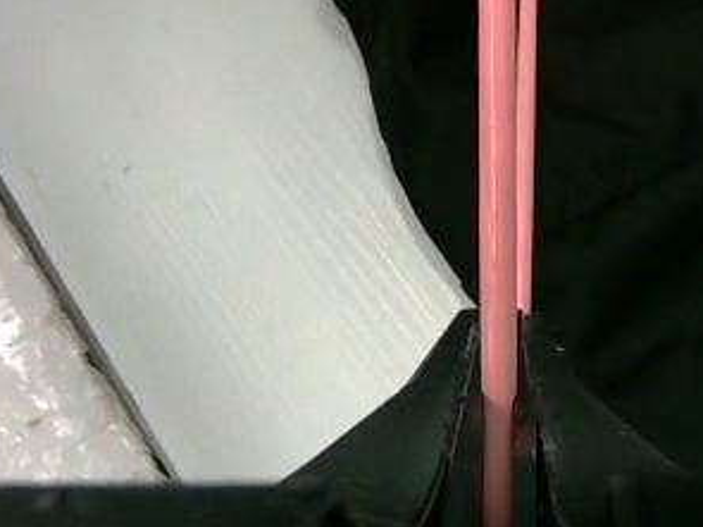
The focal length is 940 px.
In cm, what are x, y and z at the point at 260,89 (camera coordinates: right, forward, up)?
(-3.3, 35.6, 6.5)

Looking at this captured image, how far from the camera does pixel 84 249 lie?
0.362m

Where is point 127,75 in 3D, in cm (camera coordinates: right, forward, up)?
(-8.4, 36.9, 7.2)

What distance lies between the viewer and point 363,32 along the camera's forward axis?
343 mm

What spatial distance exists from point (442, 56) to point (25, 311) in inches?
6.97

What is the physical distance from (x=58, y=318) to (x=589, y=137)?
20.1 centimetres

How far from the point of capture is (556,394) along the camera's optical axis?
104 millimetres

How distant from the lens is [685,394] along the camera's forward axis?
0.299 meters

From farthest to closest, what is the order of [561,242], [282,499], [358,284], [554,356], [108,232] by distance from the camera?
[108,232], [358,284], [561,242], [554,356], [282,499]

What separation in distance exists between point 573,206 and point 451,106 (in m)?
0.055

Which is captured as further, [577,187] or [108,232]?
[108,232]

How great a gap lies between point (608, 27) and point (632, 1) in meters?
0.013

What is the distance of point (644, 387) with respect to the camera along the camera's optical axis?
303mm

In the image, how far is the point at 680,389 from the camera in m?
0.300

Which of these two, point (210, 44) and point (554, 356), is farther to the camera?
point (210, 44)

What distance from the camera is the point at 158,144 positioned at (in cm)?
36.2

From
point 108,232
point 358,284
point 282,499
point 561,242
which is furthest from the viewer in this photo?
point 108,232

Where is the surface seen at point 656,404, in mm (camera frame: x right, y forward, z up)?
(100, 301, -46)

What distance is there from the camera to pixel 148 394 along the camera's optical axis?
0.348 m

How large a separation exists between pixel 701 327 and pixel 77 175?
0.233 metres

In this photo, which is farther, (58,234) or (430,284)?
(58,234)

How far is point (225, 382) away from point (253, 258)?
0.044 metres

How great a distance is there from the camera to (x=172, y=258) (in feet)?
1.159
